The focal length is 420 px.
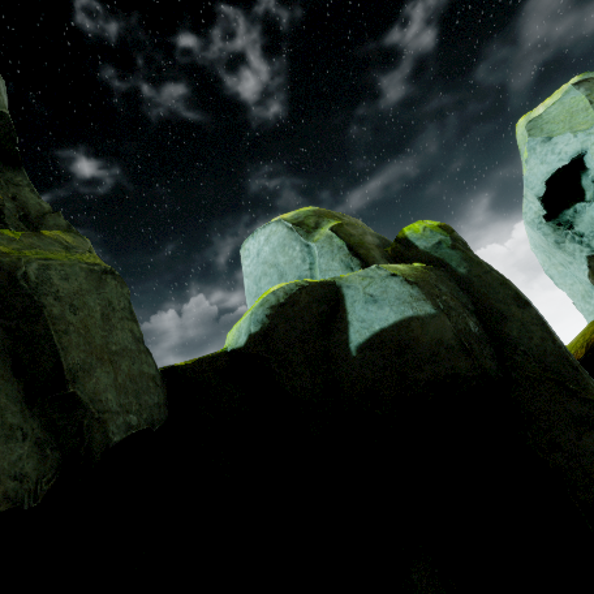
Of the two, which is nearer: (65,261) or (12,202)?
(65,261)

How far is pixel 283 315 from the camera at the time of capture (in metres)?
4.51

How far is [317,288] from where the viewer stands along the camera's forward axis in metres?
4.57

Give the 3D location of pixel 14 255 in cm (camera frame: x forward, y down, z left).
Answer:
(305, -30, 203)

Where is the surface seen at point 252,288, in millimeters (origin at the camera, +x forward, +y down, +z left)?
(6549, -149, 689)

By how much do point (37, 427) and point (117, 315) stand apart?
119cm

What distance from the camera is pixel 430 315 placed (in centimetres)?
393

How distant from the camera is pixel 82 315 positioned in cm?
332

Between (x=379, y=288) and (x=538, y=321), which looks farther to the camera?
(x=538, y=321)

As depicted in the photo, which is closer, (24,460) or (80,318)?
(24,460)

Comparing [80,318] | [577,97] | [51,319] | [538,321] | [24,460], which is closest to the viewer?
[24,460]

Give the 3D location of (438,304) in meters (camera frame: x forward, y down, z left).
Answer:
(3.95, 0.06, -1.36)

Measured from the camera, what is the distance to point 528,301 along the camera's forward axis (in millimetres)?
4632

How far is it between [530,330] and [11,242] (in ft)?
16.2

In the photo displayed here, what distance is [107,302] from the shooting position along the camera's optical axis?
145 inches

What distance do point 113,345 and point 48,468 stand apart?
1076 millimetres

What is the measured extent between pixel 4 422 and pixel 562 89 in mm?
9462

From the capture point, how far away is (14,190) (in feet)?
14.1

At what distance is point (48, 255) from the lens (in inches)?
133

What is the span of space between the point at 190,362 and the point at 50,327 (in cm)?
170

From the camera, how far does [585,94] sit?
610cm

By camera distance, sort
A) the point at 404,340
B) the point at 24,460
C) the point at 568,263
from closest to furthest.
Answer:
1. the point at 24,460
2. the point at 404,340
3. the point at 568,263

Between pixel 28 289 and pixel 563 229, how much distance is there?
291 inches
